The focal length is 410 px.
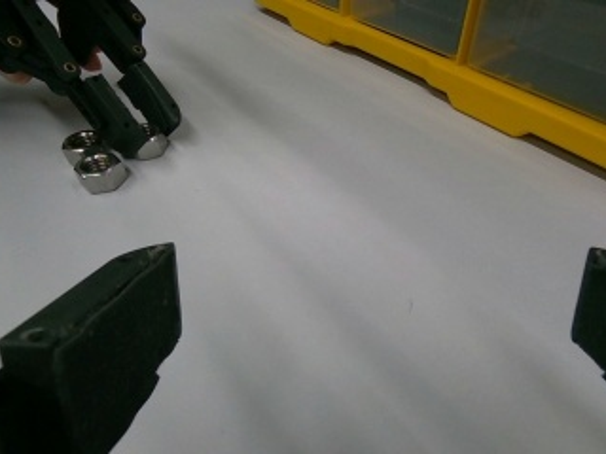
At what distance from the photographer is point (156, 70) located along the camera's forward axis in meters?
0.337

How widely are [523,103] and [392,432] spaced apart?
205 mm

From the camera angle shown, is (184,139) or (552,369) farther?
(184,139)

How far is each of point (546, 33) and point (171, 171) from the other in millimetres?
227

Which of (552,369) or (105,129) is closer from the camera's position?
(552,369)

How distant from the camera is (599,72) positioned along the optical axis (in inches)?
8.22

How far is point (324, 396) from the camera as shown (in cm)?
14.2

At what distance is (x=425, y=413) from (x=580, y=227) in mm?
129

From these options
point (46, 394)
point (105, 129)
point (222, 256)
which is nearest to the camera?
point (46, 394)

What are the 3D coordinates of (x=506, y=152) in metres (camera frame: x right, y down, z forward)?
(0.124, -0.046, 0.242)

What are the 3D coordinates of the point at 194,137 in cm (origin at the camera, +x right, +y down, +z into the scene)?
(-6.8, -5.6, 26.4)

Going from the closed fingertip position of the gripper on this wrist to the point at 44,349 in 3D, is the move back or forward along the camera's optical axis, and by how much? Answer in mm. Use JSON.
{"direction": "back", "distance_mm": 57}

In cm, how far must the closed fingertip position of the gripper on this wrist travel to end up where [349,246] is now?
8.1

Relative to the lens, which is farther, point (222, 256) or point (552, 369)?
point (222, 256)

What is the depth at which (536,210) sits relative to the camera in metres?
0.204

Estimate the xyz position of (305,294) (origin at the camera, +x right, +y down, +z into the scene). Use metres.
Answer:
(0.002, 0.028, 0.174)

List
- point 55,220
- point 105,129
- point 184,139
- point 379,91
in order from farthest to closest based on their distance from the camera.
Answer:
point 379,91, point 184,139, point 105,129, point 55,220

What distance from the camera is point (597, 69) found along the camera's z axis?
209 mm

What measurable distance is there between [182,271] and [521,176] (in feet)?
0.615

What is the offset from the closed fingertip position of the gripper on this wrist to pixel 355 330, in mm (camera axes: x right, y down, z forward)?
(3, 34, 49)

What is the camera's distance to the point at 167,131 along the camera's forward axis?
0.252 meters

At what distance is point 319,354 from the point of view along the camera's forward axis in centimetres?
15.4

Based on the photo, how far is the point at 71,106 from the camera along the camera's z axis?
29.8 centimetres

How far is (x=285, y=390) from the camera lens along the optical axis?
0.475 ft

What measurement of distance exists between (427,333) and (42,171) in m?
0.227

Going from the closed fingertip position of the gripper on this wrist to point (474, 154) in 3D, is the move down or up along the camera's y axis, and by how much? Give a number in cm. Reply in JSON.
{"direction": "up", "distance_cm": 5.1}

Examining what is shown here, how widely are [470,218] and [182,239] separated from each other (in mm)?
141
